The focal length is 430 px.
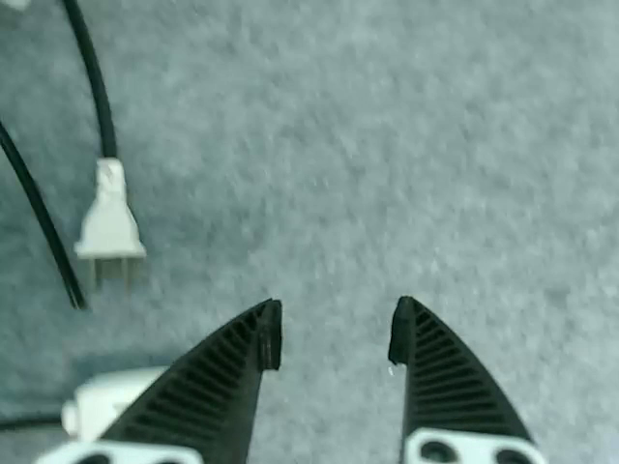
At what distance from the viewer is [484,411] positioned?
0.277 ft

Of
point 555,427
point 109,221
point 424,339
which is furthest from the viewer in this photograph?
point 555,427

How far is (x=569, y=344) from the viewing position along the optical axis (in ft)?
0.642

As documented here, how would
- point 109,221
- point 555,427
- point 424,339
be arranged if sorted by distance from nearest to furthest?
1. point 424,339
2. point 109,221
3. point 555,427

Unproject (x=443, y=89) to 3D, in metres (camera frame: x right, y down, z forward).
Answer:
(0.054, -0.063, 0.191)

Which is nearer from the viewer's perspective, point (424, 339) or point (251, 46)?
point (424, 339)

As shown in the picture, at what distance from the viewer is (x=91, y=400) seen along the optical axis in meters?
0.166

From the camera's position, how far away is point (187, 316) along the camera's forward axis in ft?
0.606

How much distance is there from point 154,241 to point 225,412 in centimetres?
11.3

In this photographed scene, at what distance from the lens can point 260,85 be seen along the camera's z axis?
18.6cm

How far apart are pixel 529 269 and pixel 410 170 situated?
6.9 cm

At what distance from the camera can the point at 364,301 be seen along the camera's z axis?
18.9 centimetres

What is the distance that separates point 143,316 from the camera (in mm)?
184

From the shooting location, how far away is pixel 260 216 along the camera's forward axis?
185mm

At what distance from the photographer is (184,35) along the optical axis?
0.184 metres

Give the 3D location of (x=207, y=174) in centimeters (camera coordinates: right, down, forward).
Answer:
(-4.8, -2.4, 18.4)

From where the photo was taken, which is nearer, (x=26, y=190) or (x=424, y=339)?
(x=424, y=339)

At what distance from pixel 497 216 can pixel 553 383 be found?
0.079 m

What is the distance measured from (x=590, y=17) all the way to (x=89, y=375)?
0.270m

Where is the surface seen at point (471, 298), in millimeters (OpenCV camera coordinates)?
(66, 29, 192)

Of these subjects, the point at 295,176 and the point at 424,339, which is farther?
the point at 295,176

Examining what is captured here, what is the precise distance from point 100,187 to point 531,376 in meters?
0.201

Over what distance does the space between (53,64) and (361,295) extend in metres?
0.161
